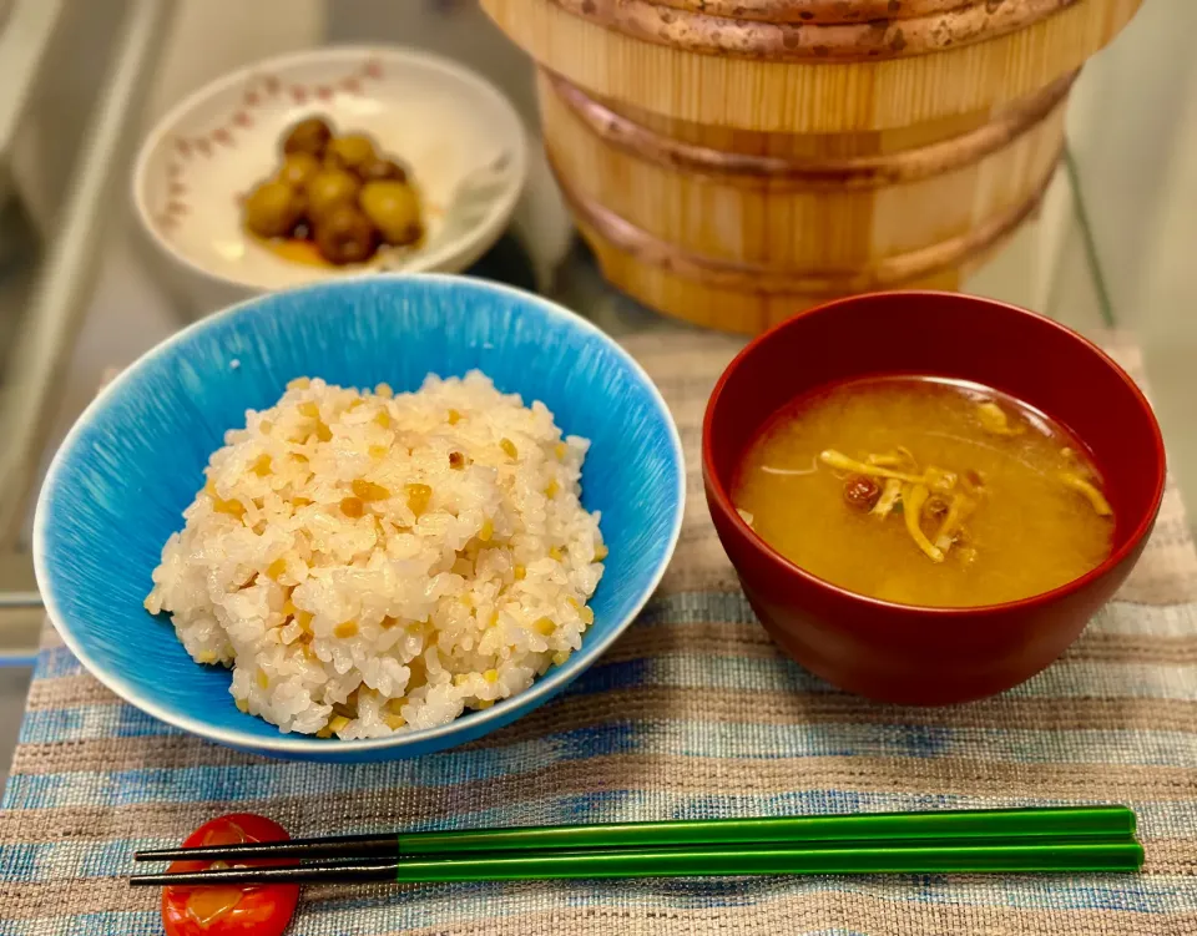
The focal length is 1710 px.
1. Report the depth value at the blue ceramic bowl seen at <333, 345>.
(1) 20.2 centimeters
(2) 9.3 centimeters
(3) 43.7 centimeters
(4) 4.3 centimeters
3
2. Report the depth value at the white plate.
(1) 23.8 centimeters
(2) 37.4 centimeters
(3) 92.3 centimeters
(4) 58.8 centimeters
4
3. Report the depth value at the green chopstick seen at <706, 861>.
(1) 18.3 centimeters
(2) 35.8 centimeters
2
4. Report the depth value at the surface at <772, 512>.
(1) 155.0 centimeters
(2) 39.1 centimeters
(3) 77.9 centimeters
2
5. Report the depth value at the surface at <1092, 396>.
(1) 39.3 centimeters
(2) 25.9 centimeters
1
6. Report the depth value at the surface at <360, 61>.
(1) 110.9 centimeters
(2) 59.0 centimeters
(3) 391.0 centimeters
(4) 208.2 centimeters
2
